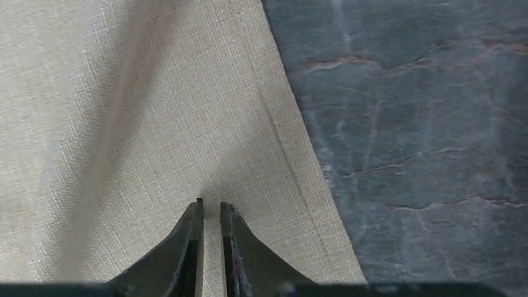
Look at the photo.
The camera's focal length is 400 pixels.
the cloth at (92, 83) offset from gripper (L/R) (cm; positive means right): -4.5
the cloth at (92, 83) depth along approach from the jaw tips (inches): 1.5
